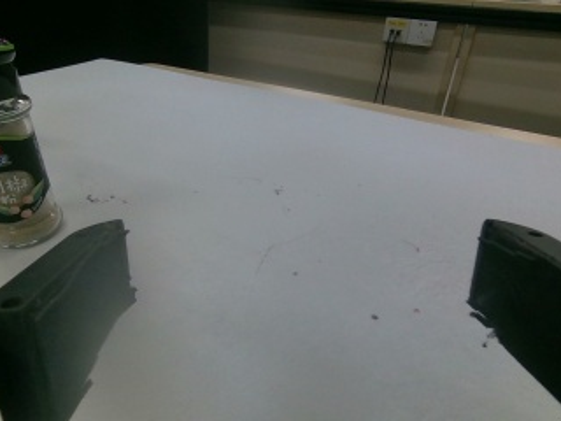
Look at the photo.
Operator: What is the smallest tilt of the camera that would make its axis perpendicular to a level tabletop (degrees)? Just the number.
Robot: 58
